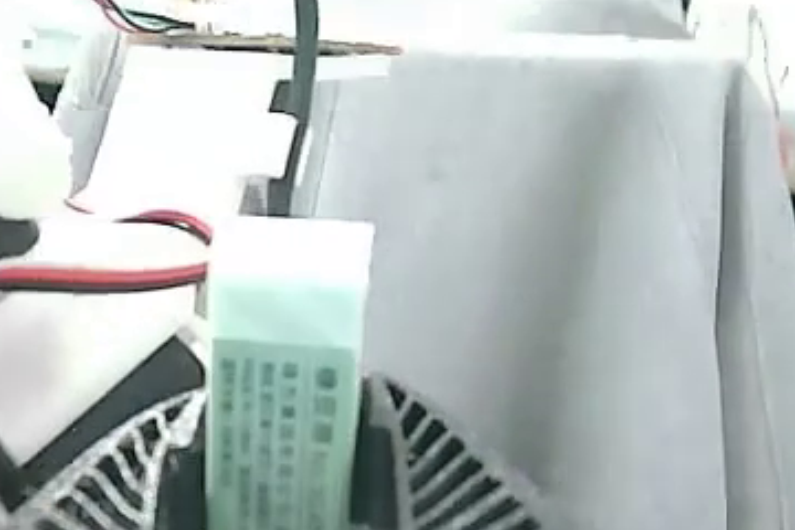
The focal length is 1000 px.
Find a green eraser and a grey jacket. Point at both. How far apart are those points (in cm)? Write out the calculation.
Green eraser: pixel (283, 473), depth ≈ 12.2 cm
Grey jacket: pixel (577, 319), depth ≈ 60.0 cm
Gap in the image plane ≈ 14.8 cm
Depth gap = 60.0 − 12.2 = 47.8 cm
Total distance = √(gap in the image plane² + depth gap²) = √(14.8² + 47.8²) = 50.0 cm
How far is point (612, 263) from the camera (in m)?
0.588
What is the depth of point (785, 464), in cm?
60.5
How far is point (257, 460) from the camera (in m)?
0.122
